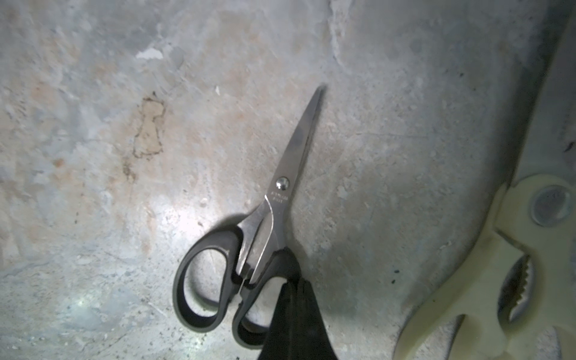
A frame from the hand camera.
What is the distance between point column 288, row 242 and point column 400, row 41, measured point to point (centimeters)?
9.4 centimeters.
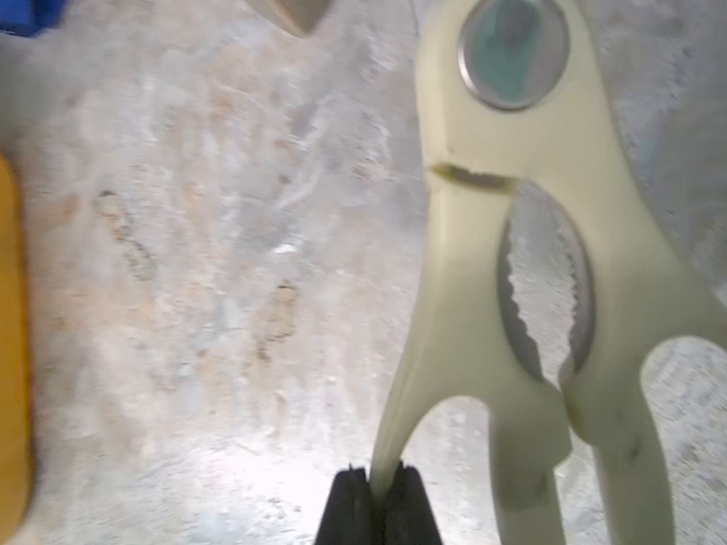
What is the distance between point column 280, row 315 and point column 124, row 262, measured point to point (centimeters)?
9.2 centimeters.
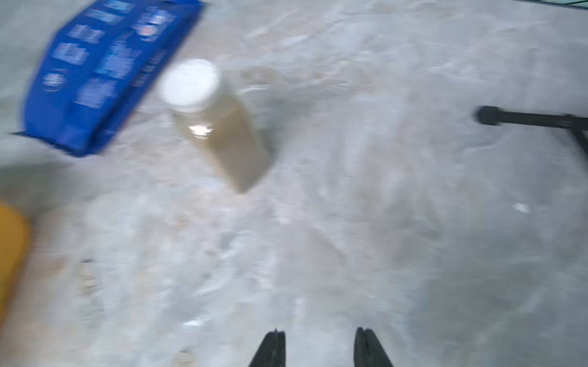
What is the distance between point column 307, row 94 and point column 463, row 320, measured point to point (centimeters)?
23.1 centimeters.
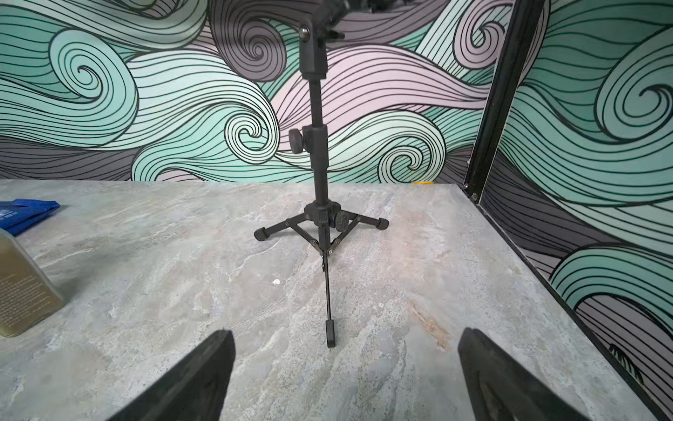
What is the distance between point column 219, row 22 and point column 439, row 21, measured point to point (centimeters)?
37.6 centimeters.
